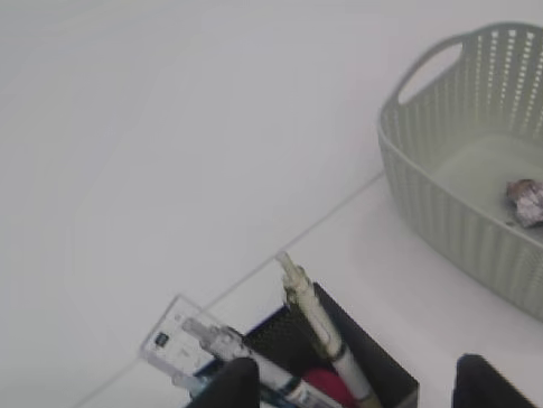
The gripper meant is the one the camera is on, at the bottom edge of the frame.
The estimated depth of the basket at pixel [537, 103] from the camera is 0.407 m.
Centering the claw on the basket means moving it 0.137 m to the right and 0.028 m up.
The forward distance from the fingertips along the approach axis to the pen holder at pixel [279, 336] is 0.133 m.
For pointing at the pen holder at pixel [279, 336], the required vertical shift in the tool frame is down.
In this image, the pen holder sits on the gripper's left.
